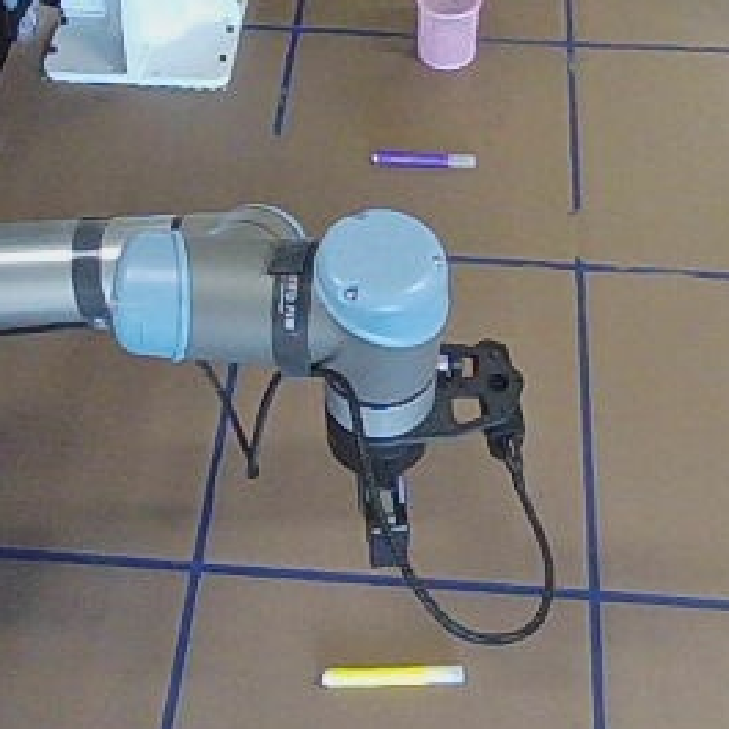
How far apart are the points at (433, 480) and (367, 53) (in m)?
0.658
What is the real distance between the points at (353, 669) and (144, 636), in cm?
20.7
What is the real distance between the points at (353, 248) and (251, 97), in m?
0.886
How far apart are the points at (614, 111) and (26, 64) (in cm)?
82.7
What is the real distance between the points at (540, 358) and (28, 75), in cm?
81.8
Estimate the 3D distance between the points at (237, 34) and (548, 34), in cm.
45.0
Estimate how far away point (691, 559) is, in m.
1.028
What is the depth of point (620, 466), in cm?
108.7
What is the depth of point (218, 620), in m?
0.994
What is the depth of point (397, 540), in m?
0.719
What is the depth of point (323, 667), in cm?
96.6
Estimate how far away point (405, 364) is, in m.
0.597
